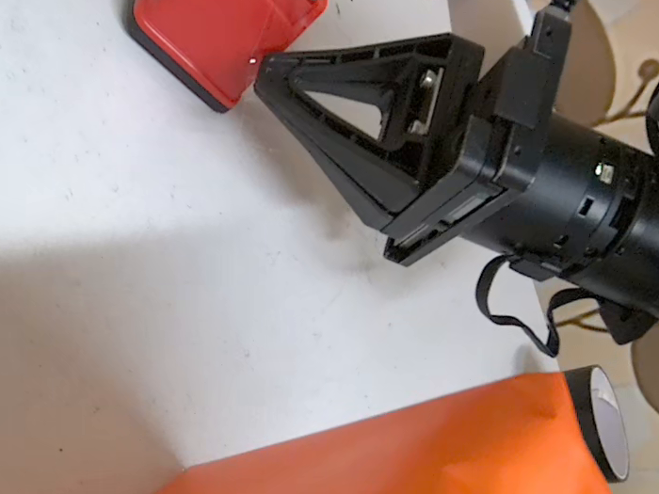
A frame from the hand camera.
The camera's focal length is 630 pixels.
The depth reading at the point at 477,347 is 49.1cm.
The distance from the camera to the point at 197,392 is 23.6cm.
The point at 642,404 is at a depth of 68.7cm.
